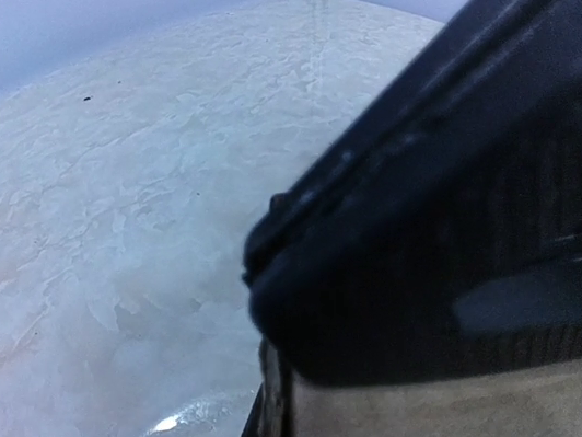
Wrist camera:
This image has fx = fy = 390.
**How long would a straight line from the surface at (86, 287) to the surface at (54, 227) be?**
5.4 cm

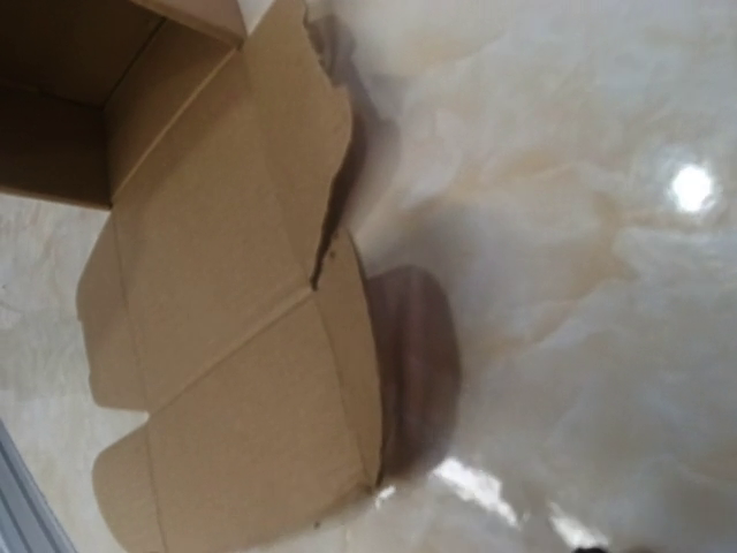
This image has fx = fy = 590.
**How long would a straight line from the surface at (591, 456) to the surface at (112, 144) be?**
24.3 cm

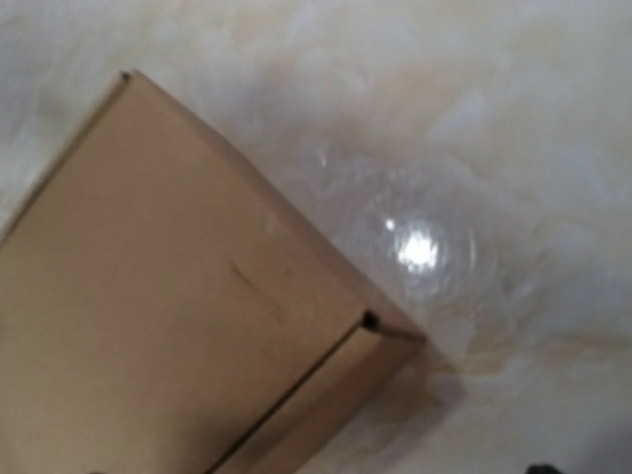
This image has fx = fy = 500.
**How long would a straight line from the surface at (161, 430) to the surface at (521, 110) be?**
14.6 cm

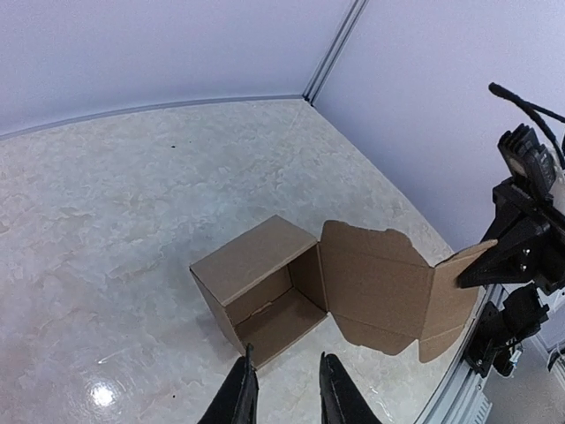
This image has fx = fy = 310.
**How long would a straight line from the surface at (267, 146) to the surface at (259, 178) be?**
10.9 cm

